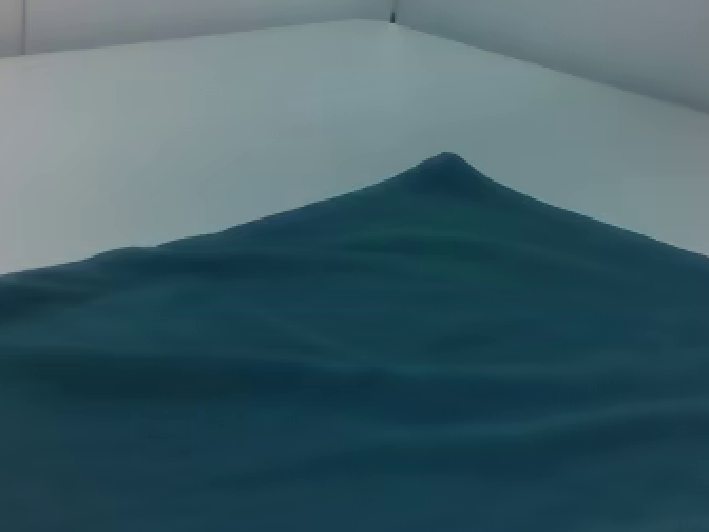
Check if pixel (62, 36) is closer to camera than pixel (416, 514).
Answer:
nope
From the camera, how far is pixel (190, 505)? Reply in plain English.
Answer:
Maybe 39.0 centimetres.
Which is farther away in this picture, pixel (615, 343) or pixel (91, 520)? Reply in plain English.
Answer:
Farther: pixel (615, 343)
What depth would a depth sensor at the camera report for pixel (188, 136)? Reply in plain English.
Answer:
The depth is 76.8 centimetres.
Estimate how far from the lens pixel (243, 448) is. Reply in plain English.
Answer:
42.5 centimetres from the camera.
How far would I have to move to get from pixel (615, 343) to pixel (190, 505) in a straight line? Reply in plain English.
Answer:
My estimate is 22.5 centimetres.
